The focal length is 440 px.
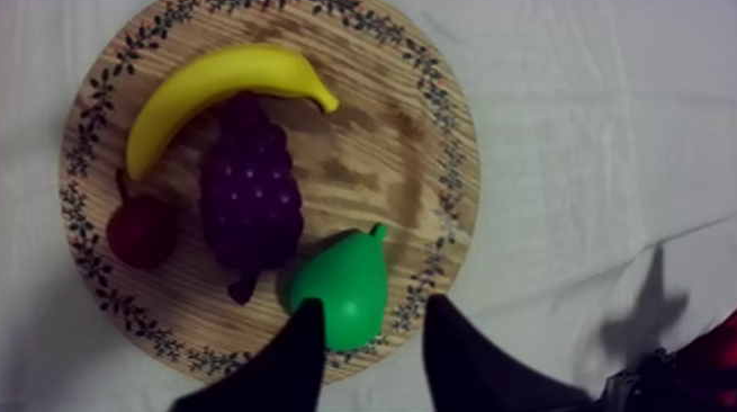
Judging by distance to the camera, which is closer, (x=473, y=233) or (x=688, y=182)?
(x=473, y=233)

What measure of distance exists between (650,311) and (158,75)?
56.7 cm

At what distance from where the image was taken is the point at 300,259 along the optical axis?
12.75 inches

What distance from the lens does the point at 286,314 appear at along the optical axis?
1.066 feet

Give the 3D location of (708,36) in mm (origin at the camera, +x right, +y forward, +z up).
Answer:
(479, 439, 239)

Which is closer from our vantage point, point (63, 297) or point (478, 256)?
point (63, 297)

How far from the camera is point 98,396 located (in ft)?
0.950

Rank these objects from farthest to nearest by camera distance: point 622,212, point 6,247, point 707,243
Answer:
point 707,243, point 622,212, point 6,247

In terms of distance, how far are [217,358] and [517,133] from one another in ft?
1.022

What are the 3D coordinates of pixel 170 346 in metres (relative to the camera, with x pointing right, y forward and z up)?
(-0.151, 0.296, -0.107)

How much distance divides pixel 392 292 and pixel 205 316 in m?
0.146

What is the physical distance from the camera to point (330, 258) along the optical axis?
0.955ft

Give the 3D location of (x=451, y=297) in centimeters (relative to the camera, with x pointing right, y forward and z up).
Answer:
(7.1, 36.0, -7.8)

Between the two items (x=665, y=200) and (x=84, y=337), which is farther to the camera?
(x=665, y=200)

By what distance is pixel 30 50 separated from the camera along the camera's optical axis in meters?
0.254

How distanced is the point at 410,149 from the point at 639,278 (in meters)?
0.320

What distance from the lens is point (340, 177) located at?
327mm

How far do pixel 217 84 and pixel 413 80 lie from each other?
0.148 metres

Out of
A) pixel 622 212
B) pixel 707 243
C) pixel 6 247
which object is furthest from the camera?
pixel 707 243

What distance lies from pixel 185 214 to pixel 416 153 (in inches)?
7.15

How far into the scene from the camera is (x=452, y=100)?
1.095 feet

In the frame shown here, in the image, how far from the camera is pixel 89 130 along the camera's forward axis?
268mm

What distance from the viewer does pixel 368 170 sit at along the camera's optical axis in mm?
331
